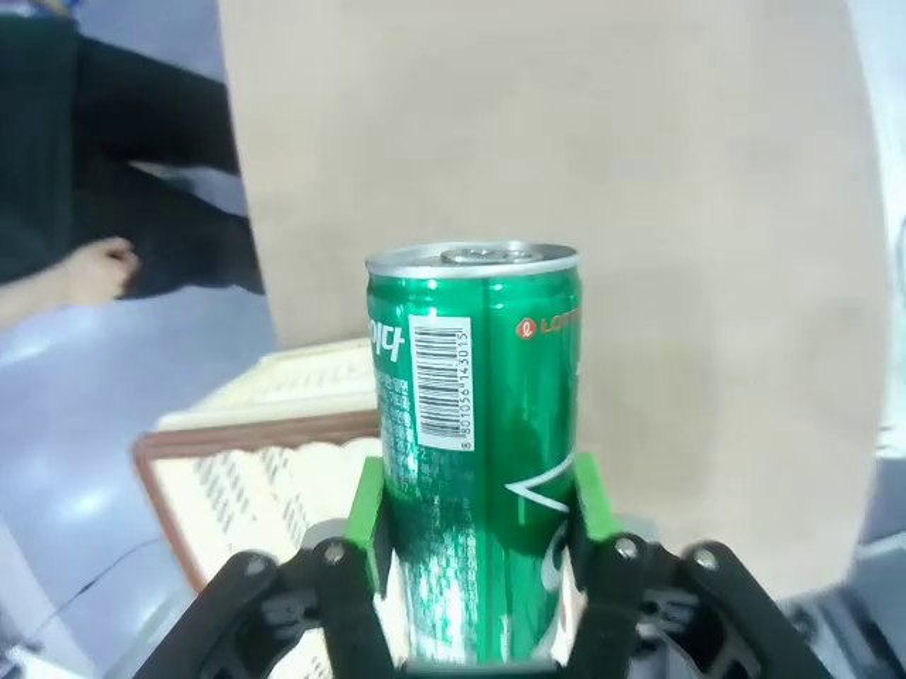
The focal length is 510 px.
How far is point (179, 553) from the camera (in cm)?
29.5
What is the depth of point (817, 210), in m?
0.363
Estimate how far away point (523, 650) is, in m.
0.126
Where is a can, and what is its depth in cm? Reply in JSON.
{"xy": [476, 321], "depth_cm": 10.2}
